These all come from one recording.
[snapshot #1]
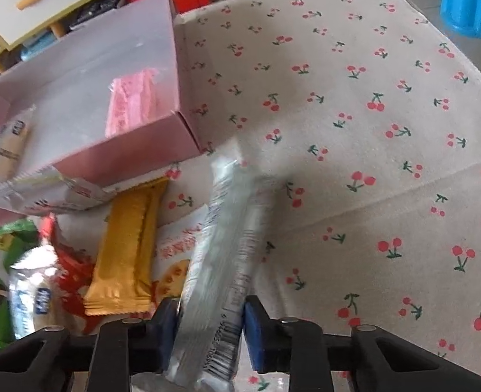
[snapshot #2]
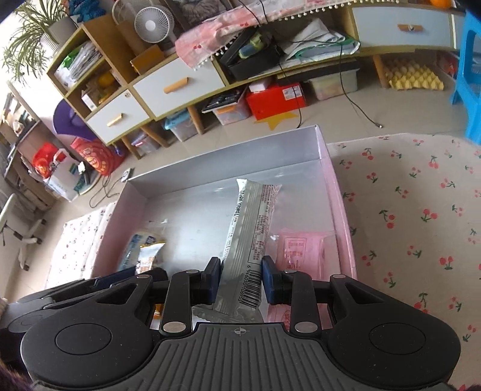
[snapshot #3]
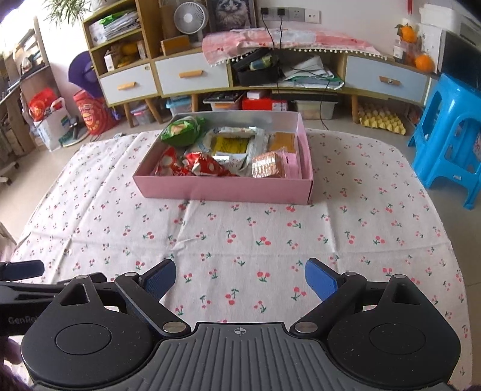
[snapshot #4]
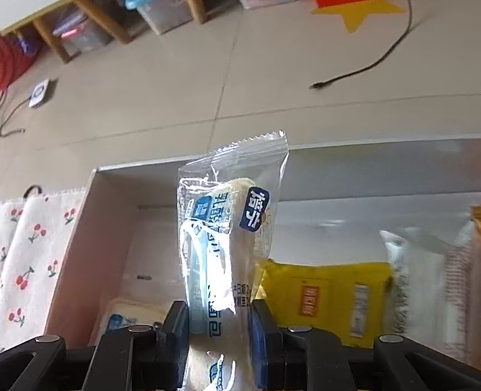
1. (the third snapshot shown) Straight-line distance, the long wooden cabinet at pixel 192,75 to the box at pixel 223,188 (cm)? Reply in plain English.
~90.4 cm
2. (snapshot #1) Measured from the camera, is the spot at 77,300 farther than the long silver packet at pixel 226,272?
yes
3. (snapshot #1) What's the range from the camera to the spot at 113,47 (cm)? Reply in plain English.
About 35.1 cm from the camera.
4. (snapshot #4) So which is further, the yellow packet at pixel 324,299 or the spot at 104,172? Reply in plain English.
The spot at 104,172 lies farther out.
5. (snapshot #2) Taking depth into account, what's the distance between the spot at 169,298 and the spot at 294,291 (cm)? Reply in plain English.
My estimate is 4.5 cm.
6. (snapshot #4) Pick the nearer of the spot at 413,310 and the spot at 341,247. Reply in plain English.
That would be the spot at 413,310.
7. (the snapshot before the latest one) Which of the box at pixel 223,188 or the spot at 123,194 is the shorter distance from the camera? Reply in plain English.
The box at pixel 223,188 is in front.
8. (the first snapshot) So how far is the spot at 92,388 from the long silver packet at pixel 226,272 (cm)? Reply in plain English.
Approximately 7.8 cm.
